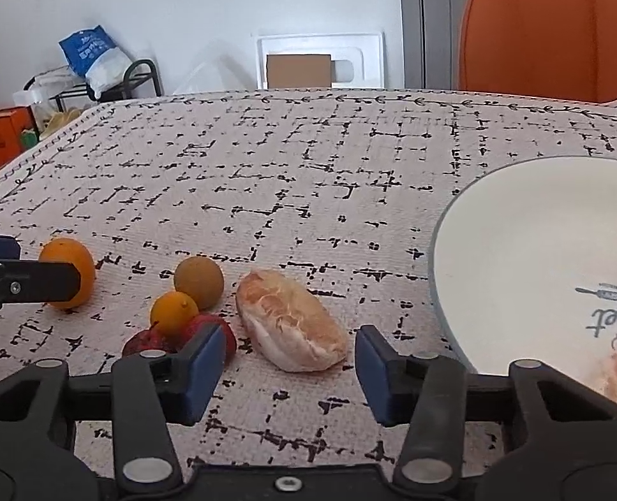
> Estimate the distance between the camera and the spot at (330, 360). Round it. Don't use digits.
nineteen centimetres
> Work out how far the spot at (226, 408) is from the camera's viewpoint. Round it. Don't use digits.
eighteen centimetres
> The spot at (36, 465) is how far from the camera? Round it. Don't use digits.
five centimetres
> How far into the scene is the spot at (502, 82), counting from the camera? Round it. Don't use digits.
fifty-eight centimetres
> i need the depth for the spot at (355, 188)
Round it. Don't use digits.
thirty centimetres
